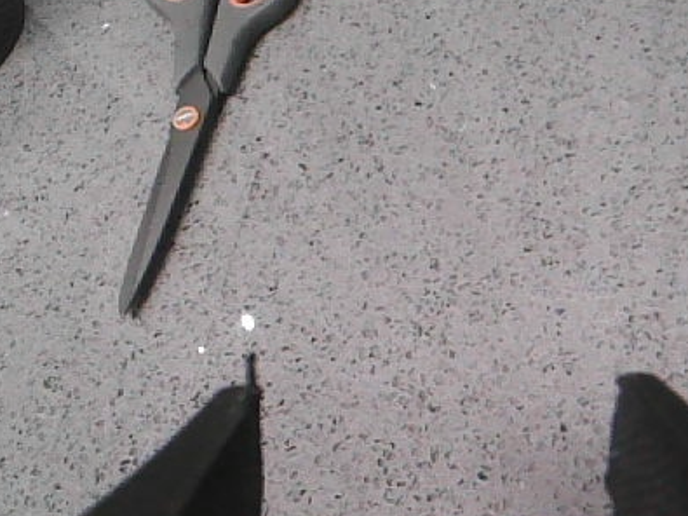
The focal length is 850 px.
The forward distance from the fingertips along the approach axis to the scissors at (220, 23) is 10.3 inches.
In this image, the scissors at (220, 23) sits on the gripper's left.
